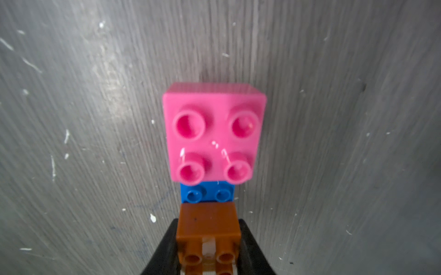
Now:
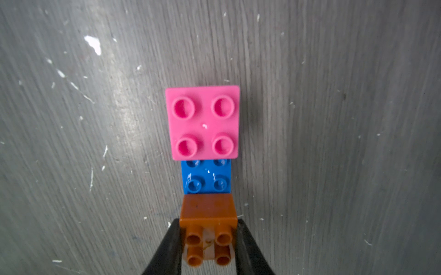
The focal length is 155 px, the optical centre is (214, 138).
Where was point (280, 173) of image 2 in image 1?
[276, 168]
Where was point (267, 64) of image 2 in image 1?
[280, 38]
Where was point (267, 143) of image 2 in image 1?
[267, 136]
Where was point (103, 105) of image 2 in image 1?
[54, 77]
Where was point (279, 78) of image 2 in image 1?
[292, 58]
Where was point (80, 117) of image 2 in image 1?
[25, 91]
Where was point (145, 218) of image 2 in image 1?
[123, 209]
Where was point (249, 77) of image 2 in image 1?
[255, 53]
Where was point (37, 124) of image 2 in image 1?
out of view
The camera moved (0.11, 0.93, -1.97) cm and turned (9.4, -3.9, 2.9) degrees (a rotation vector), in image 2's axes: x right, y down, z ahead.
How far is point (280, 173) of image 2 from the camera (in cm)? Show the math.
Match in image 1: (276, 168)
Lens distortion: small
Without the rotation = (276, 168) rotated by (-9.4, 3.9, -2.9) degrees = (294, 193)
Shift in y = 193 - 173 = 20 px
Pixels from centre = 193 - 138 = 55 px
Depth = (focal length * move down - pixels from centre * move ahead) / shift = (155 * 0.93 - 55 * (-1.97)) / 20 = (144.15 - (-108.35)) / 20 = 252.5 / 20 = 12.6 cm
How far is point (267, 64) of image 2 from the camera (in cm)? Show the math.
Match in image 1: (280, 38)
Lens distortion: small, but non-square pixels can throw off triangulation
Depth by eye ~ 9.7 cm
